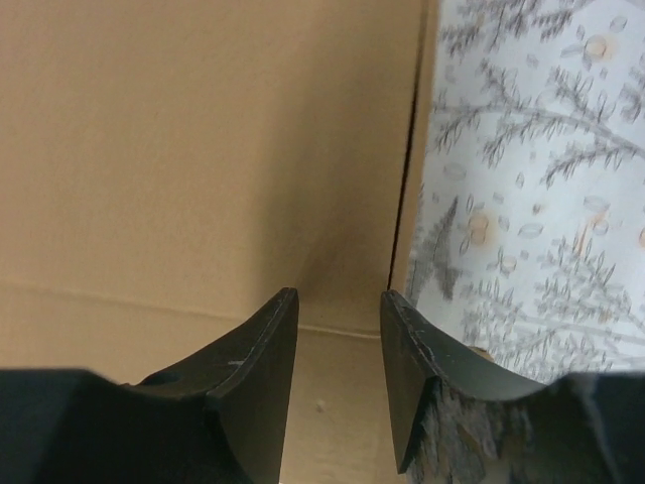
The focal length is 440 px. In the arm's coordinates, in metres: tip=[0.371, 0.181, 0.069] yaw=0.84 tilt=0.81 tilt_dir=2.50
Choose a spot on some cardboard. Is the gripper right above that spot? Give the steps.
Cardboard: pixel (156, 150)
Spot straight below the gripper: (343, 292)
Offset right in the image ≈ -0.066 m
Offset up in the image ≈ 0.052 m
Image right, in the arm's axes = (cos(yaw), sin(yaw)) = (cos(0.84), sin(0.84)) = (0.667, 0.745)
Image up, in the arm's axes = (-sin(yaw), cos(yaw)) = (-0.745, 0.667)
Move = offset right · image right + offset up · image up = -0.066 · (0.667, 0.745) + 0.052 · (-0.745, 0.667) = (-0.083, -0.014) m
Target = tip + move = (0.371, 0.181) + (-0.083, -0.014) = (0.288, 0.167) m
Length of the move = √((-0.083)² + (-0.014)²) = 0.084 m
Lined up (within 0.02 m)? 0.084 ≥ 0.02, so no
